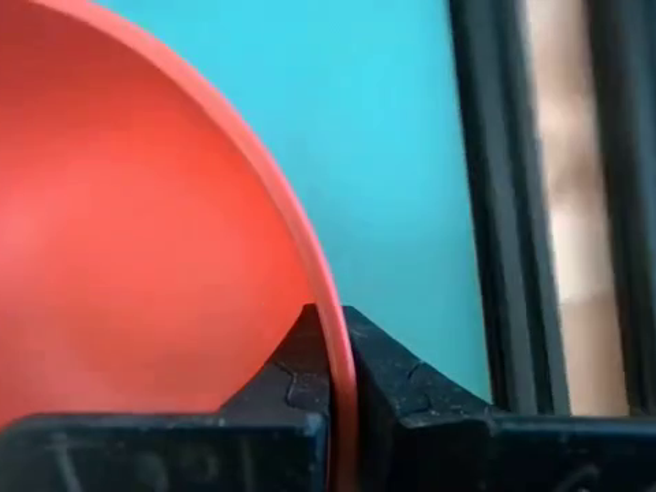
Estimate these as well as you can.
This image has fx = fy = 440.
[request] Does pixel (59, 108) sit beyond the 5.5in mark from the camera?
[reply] no
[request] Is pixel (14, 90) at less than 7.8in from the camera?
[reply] yes
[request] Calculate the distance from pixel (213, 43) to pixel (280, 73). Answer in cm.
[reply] 3.7cm
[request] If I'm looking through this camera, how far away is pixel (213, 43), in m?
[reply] 0.215m
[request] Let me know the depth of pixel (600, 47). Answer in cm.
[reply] 22.3cm
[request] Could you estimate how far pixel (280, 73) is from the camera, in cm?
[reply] 22.0cm
